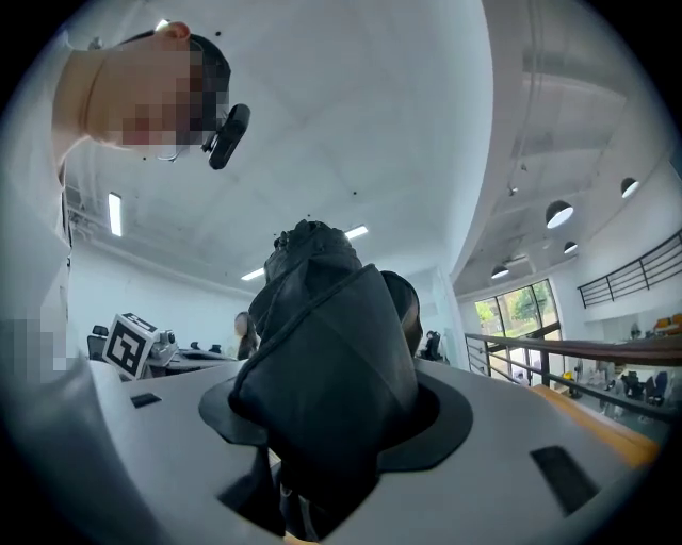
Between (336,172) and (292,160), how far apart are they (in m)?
0.754

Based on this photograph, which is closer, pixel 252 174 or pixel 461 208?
pixel 461 208

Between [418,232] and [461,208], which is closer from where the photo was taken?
[461,208]

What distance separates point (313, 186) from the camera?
8.931 ft

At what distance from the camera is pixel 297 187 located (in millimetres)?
2717

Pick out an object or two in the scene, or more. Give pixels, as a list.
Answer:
- umbrella [325,352]

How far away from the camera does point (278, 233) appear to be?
3863mm

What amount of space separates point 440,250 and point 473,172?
2.314 m

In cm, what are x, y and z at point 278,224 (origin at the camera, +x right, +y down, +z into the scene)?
(-143.9, -117.5, 355.6)

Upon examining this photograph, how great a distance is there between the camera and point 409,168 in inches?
94.08

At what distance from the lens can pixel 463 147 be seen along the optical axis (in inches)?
35.66

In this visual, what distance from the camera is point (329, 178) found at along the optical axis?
257.9cm

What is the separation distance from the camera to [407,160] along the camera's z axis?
7.362ft

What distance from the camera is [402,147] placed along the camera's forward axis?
6.722 ft

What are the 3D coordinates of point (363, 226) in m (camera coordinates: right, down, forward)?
(0.383, -0.768, 2.504)

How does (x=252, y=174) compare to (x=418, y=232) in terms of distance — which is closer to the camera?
(x=252, y=174)

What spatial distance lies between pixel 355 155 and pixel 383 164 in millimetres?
497

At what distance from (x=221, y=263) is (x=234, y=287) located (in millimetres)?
1183
